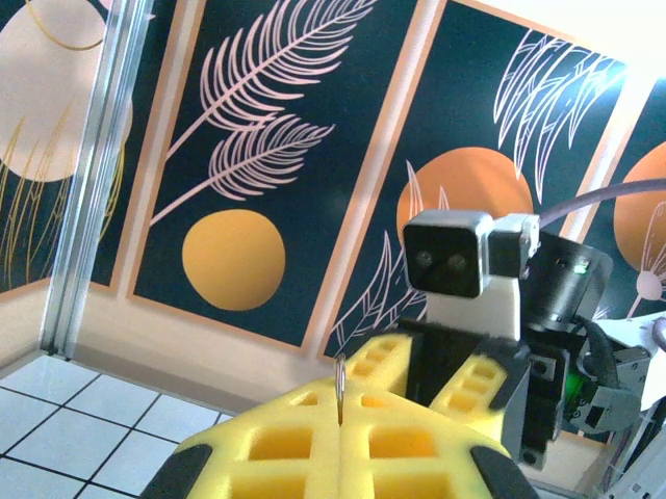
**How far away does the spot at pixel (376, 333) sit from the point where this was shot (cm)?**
The spot at pixel (376, 333) sits about 22.0 cm away.

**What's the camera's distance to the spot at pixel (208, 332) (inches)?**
Its depth is about 28.6 in.

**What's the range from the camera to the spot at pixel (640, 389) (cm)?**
The spot at pixel (640, 389) sits about 29.9 cm away.

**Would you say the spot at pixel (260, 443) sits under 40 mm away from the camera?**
No.

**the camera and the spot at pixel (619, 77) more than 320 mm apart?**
Yes.

